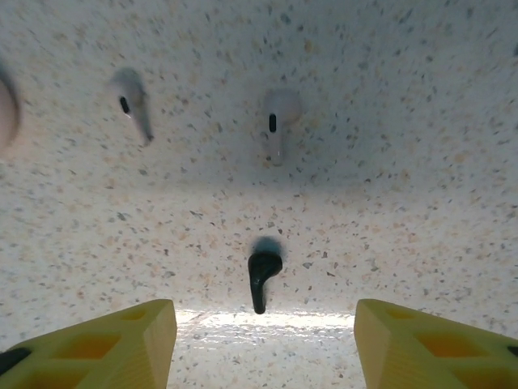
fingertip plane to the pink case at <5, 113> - 3.3 in
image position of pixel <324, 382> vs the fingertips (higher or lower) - lower
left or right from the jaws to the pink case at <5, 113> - left
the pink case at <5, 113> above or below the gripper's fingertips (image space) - above
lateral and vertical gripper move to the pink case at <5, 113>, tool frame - 4.9 in left / 1.6 in up
